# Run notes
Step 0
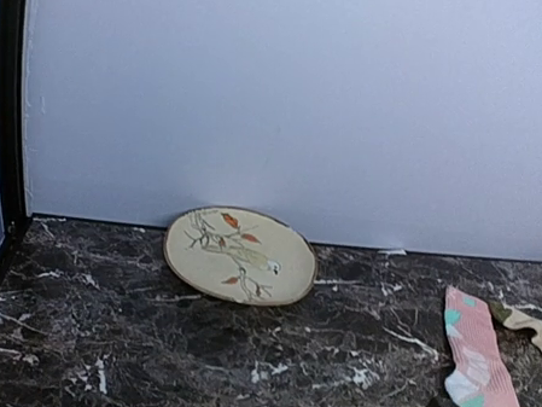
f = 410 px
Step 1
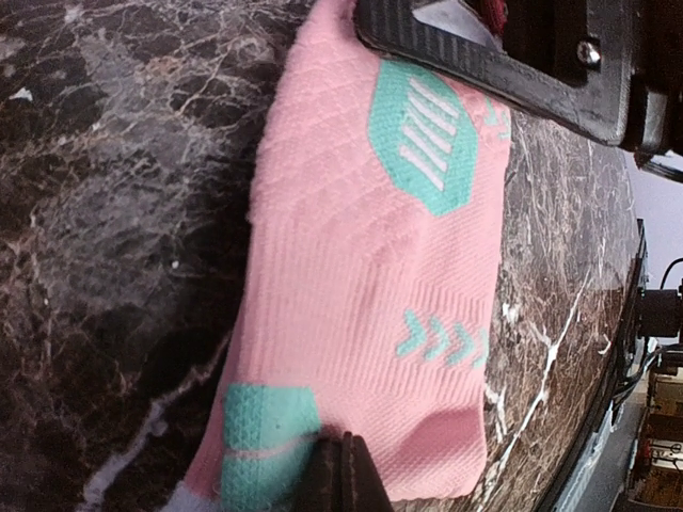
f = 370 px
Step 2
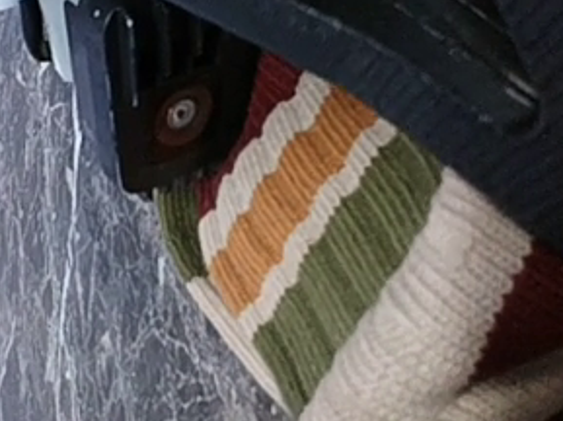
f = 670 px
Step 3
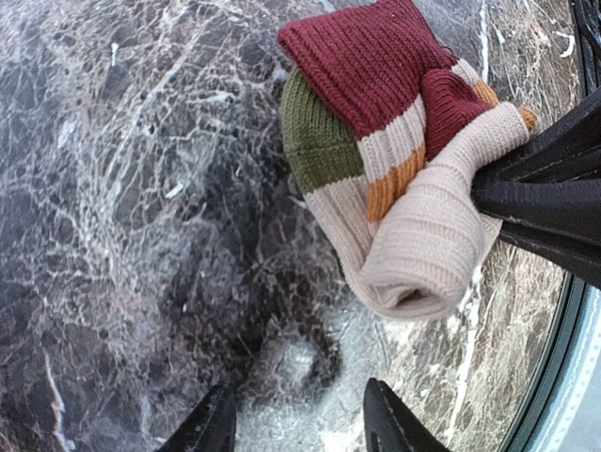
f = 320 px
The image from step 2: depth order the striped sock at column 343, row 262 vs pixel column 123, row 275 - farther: Pixel column 123, row 275.
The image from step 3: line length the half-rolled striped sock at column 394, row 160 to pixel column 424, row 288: 1.4 in.
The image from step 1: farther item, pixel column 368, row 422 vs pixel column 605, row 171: Pixel column 605, row 171.
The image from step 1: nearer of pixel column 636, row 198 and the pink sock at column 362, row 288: The pink sock at column 362, row 288.
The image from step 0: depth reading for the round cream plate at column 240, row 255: 21.0 in.
